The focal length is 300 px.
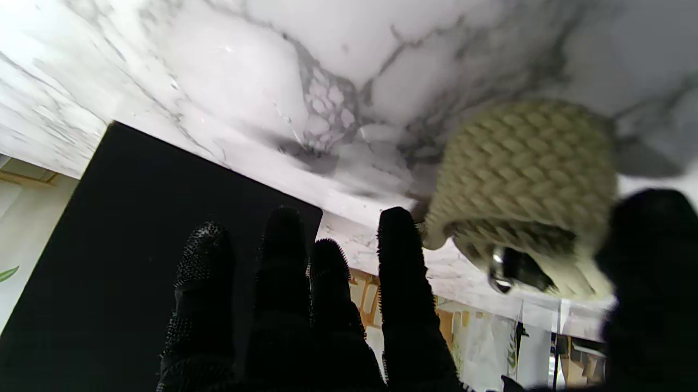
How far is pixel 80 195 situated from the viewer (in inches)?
6.08

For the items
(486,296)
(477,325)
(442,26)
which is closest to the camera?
(442,26)

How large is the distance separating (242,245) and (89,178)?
3.52 inches

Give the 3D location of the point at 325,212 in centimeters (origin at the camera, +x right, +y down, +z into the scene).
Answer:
(-1.3, 1.1, 24.1)

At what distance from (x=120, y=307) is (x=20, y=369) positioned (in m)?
0.045

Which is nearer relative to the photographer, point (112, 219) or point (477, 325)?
point (112, 219)

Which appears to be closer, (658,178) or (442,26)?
(442,26)

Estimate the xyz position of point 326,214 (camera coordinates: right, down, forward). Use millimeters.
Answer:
(-12, 12, 244)

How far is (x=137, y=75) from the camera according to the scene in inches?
4.51

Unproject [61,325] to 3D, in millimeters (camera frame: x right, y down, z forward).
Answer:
(-138, 62, 144)

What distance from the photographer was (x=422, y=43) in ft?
0.224

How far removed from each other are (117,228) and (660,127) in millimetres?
222

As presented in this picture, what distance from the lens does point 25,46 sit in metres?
0.114

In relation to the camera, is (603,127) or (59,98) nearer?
(603,127)

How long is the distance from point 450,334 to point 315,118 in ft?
3.907

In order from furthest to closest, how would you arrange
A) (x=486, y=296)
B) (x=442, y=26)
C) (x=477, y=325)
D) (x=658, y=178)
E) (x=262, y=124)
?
(x=477, y=325) > (x=486, y=296) > (x=262, y=124) > (x=658, y=178) > (x=442, y=26)

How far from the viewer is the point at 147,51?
0.099 metres

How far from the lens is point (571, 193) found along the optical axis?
2.52 inches

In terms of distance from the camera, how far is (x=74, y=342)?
0.146 metres

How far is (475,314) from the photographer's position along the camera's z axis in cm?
119.6

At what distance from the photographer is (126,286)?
16.0 centimetres

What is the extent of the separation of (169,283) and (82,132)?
127 mm
